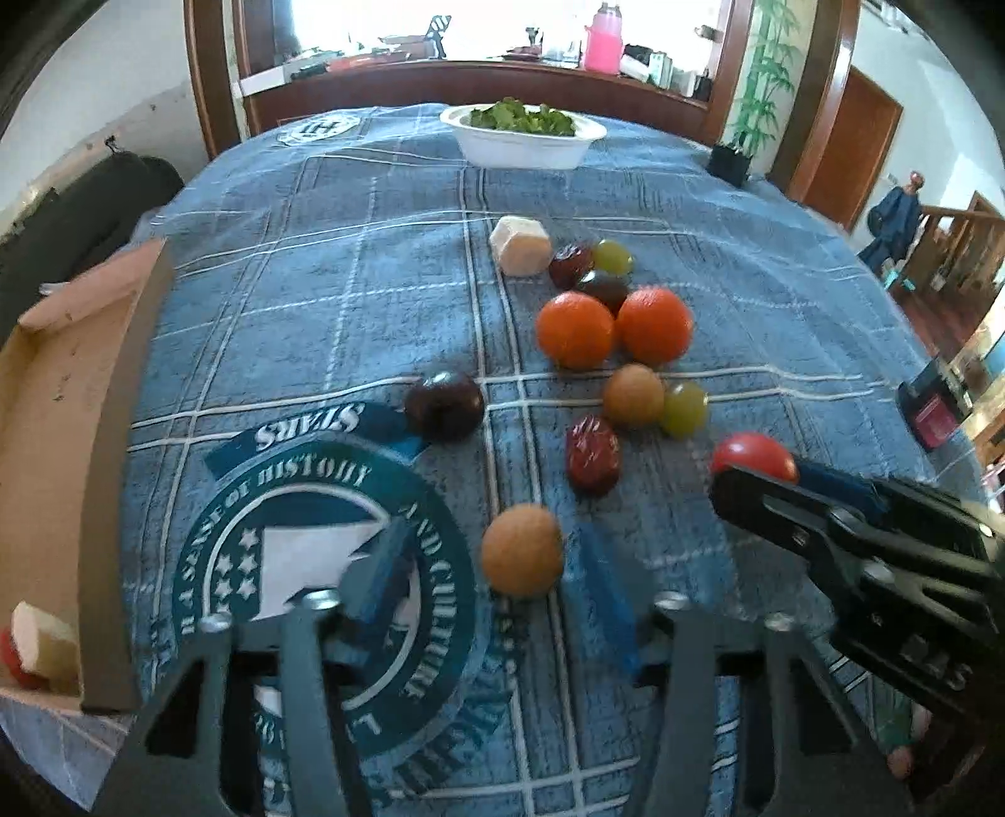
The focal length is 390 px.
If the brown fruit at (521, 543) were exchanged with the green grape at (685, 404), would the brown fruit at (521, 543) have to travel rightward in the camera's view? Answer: yes
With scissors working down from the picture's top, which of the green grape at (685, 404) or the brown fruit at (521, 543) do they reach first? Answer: the green grape
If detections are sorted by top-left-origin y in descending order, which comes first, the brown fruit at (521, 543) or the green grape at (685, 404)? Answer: the brown fruit
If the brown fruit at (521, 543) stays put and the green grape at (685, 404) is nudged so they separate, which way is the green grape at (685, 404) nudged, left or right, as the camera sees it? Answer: right
